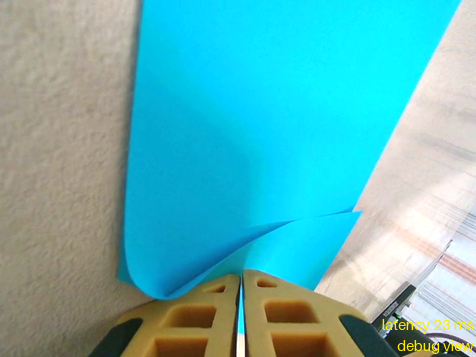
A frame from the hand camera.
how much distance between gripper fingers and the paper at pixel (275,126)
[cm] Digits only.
5.2
